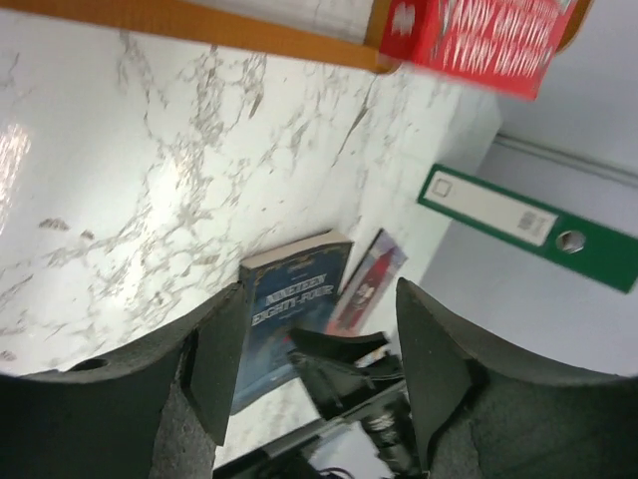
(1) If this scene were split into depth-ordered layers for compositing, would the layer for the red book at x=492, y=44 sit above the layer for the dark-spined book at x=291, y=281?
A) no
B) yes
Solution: B) yes
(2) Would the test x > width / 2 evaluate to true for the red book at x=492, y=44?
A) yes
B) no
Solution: A) yes
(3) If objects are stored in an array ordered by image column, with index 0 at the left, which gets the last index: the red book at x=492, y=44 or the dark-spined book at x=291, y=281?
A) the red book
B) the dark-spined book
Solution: A) the red book
